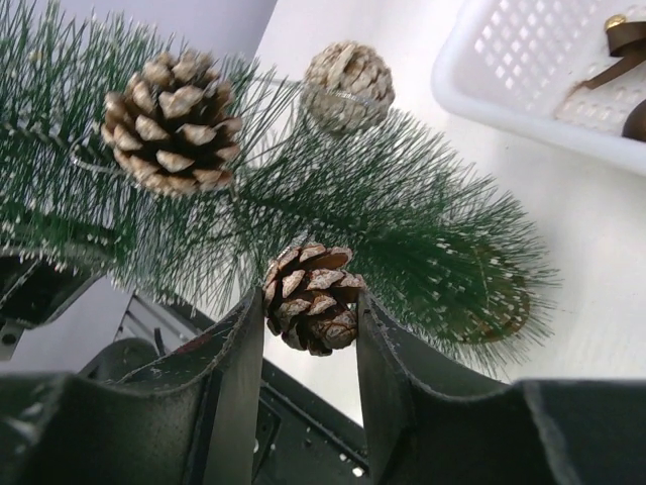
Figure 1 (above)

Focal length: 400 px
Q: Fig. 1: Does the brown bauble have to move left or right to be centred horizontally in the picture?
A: left
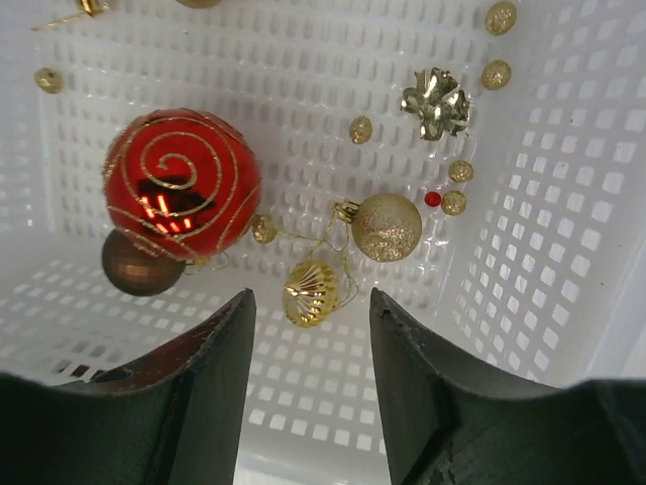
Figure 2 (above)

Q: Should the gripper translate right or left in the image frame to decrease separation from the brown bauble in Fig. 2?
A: left
